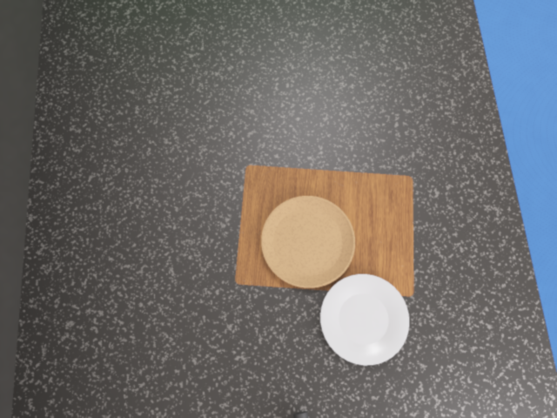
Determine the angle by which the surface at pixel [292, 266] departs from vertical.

90°

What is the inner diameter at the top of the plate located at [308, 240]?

209 mm

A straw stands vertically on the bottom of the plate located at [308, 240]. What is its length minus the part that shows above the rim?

12 mm

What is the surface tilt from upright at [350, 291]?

70°

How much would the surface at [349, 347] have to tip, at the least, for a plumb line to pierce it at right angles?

20°

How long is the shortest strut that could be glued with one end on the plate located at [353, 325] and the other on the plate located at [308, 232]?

8 mm

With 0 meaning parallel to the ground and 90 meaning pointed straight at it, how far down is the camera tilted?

74°

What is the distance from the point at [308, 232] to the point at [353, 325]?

232 mm

